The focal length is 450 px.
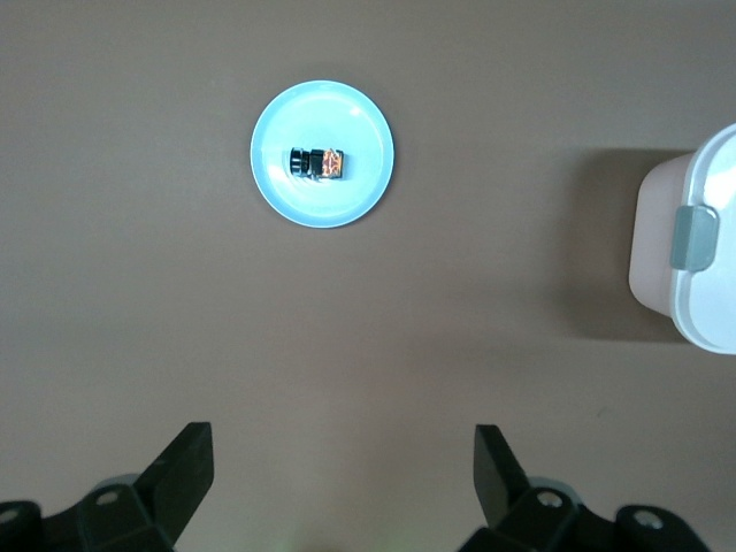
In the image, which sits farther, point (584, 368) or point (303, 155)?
point (584, 368)

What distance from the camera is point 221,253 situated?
2.008 feet

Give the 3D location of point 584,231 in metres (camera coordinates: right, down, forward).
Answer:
(0.287, -0.066, 0.597)

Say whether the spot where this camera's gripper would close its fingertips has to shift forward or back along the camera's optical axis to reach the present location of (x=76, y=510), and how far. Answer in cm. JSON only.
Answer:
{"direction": "back", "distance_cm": 6.2}

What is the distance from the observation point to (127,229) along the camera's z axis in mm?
610

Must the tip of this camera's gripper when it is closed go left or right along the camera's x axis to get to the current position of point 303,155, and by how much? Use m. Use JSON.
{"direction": "left", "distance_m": 0.076}

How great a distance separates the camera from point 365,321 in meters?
0.621

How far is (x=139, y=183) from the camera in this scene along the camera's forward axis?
60.1 centimetres

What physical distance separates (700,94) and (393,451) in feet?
2.069

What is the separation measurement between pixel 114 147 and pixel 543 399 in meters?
0.686

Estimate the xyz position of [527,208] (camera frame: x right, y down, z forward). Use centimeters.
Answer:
(20.8, -9.7, 59.4)

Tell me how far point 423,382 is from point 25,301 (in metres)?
0.576

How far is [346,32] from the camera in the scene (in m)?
0.569

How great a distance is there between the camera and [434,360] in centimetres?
62.7

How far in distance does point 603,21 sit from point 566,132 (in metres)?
0.143

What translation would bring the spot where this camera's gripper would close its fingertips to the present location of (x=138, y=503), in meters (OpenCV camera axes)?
(-0.044, -0.010, -0.061)

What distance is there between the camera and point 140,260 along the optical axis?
0.615m

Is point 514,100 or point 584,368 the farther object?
point 584,368

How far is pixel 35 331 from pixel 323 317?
417mm

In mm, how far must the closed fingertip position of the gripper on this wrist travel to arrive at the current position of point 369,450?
518

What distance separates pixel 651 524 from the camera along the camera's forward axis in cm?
9.3

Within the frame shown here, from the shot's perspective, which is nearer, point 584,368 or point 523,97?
point 523,97

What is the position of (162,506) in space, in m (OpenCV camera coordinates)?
(-0.055, 0.060, 0.116)

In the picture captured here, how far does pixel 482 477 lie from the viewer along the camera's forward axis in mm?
141

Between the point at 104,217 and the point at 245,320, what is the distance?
0.239m
